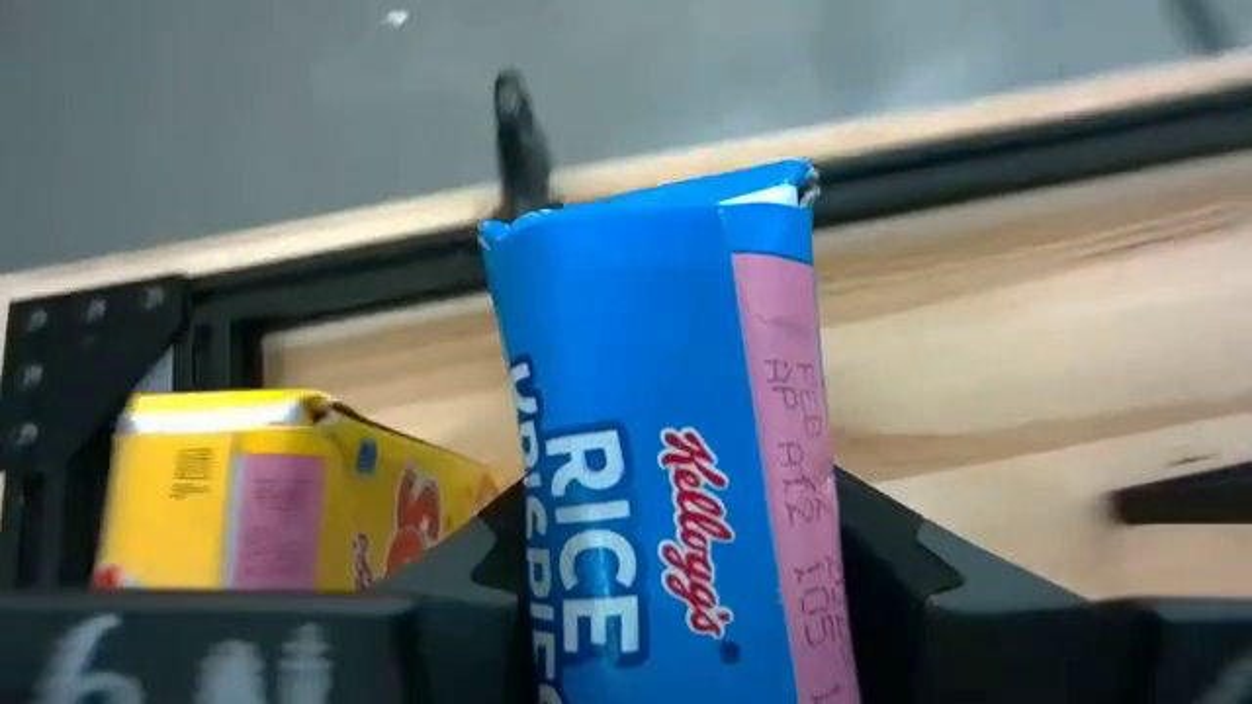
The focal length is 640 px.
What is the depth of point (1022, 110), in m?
0.239
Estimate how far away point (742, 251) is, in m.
0.063
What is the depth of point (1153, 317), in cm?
22.4
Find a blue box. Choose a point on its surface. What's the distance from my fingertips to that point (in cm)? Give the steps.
Where the fingertips would meet: at (689, 468), depth ≈ 11.0 cm
Blue box: at (658, 429), depth ≈ 6.1 cm
Forward = object depth − fingertip depth = 6.1 − 11.0 = -4.9 cm
Right of the fingertips ≈ -0.7 cm
Down from the fingertips ≈ -1.2 cm
Straight-line distance = √(forward² + right² + down²) = √((-4.9)² + (-0.7)² + (-1.2)²) = 5.1 cm
